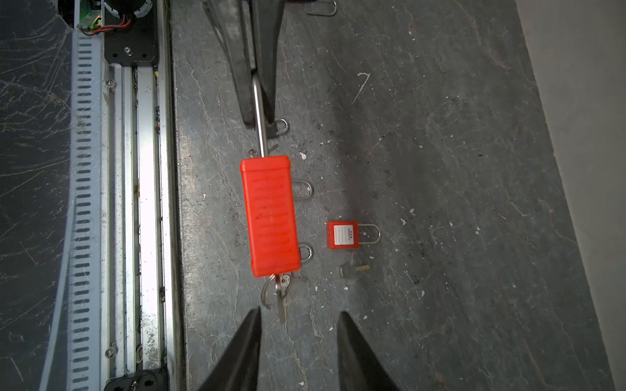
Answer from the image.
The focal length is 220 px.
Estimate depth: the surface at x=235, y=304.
Around 31.7 cm
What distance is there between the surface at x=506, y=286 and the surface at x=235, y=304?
Around 45.9 cm
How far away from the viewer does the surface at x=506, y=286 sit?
Around 38.5 cm
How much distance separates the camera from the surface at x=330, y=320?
Around 33.3 cm
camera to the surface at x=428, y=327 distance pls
Around 35.5 cm
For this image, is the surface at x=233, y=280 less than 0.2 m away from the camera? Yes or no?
No
